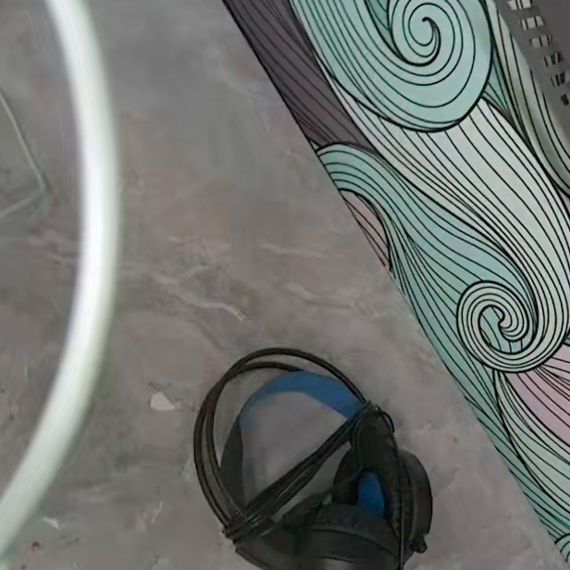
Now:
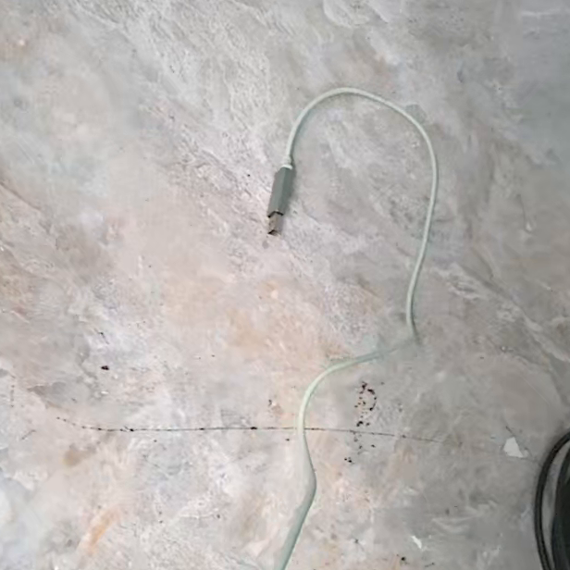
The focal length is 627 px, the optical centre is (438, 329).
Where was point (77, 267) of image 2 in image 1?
out of view
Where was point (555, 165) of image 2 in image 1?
[164, 121]
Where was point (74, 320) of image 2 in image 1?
out of view
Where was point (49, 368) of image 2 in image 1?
out of view
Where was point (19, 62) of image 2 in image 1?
out of view
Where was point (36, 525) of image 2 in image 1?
out of view
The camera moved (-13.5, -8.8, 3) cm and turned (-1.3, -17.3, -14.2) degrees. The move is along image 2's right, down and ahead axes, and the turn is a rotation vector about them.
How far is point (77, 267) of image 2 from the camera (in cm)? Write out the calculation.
In image 1: out of view, so can't triangulate
Estimated depth ≈ 38.9 cm
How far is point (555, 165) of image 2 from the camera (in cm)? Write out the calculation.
In image 1: (164, 121)
Lens distortion: small, but non-square pixels can throw off triangulation
Estimated depth ≈ 61.3 cm
